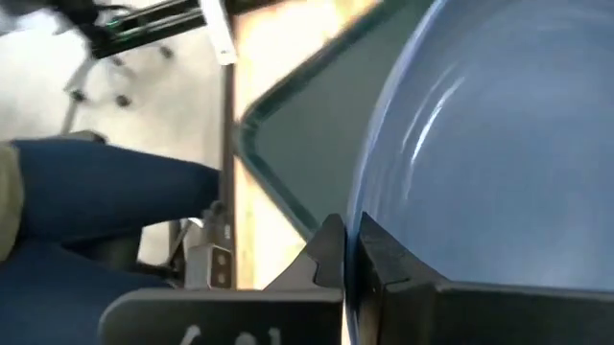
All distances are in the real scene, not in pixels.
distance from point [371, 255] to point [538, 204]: 11 centimetres.
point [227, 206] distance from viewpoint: 37 centimetres.
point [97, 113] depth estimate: 182 centimetres.
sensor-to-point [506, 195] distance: 13 centimetres.
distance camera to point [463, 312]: 4 centimetres.
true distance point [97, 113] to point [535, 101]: 219 centimetres.
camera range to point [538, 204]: 14 centimetres.
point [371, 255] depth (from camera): 7 centimetres.
